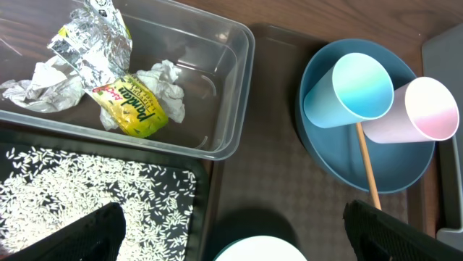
**Question:** Gripper needs clearance from the pink cup. Right or left?
**Answer:** left

**Question:** Along the image's horizontal axis, which side of the jaws does the pale blue bowl near (401, 159) fall on?
**Answer:** right

**Question:** With a forward move of 30 centimeters, do the fingertips end up short of where they'd be level with the pale blue bowl near (401, 159)? Return a boolean.
**Answer:** false

**Question:** As seen in the frame, should the pale blue bowl near (401, 159) be carried up or down to reach the pink cup?
**Answer:** up

